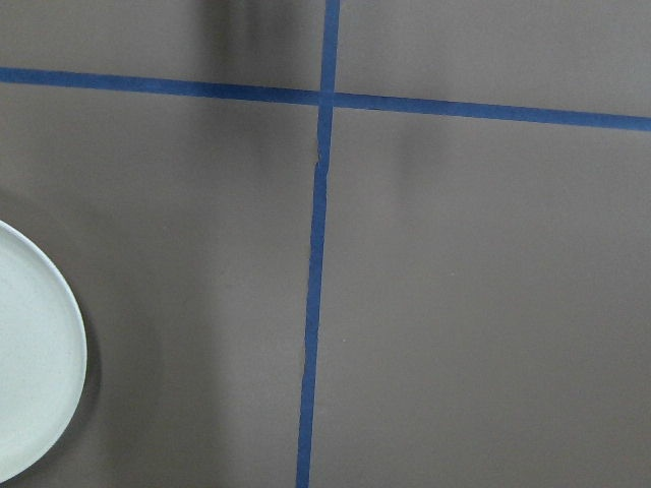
What's the distance to the spot at (x=403, y=50) from the camera position?
332 mm
Where along the depth axis is the spot at (x=534, y=246), counting from the camera?
356 mm
Give the depth of the spot at (x=526, y=75) relative to the camera.
340 mm
how far is the spot at (x=145, y=220) from the spot at (x=534, y=246) in real life
287 mm
I need to know: is the spot at (x=586, y=228) over 500 mm from the camera? True or false?
false
Q: distance between the spot at (x=551, y=340) and the spot at (x=526, y=75)?
201 mm
Report the depth value at the spot at (x=145, y=220).
334 mm
